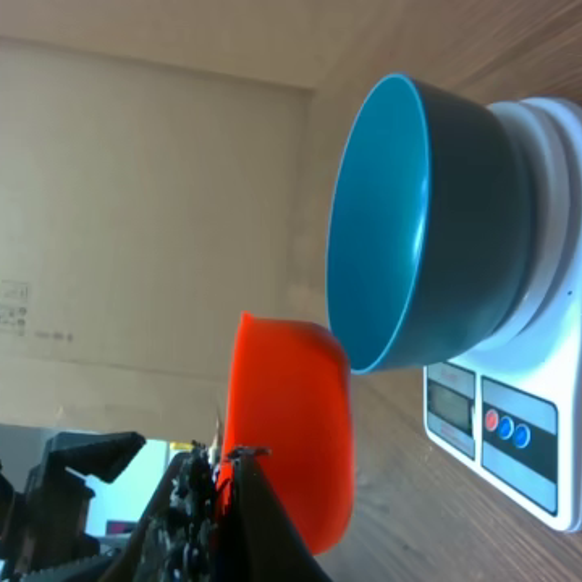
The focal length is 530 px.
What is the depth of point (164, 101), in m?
1.045
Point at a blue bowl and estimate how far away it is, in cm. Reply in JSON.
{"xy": [430, 228], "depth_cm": 21.9}
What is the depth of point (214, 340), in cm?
114.6
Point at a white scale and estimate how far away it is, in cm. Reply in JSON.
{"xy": [513, 393], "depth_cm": 27.9}
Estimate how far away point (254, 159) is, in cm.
107.7
